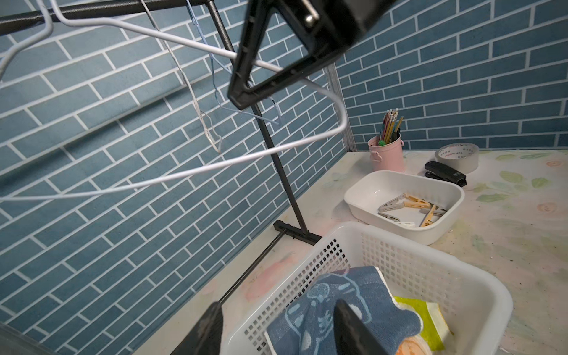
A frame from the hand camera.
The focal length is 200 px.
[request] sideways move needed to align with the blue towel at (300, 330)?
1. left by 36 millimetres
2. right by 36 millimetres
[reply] 2
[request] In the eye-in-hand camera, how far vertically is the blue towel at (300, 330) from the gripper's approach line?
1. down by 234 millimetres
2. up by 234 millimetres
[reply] 1
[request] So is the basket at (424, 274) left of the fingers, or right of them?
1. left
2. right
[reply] 2
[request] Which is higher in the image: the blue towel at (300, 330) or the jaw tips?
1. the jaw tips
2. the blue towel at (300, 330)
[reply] 1
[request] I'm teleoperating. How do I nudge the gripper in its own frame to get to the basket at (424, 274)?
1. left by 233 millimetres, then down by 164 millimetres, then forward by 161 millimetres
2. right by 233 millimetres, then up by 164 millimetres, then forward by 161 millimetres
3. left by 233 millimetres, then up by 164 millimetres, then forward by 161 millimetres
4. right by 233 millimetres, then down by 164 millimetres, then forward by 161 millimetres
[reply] 4
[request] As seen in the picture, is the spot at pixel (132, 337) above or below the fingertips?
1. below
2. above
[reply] 1
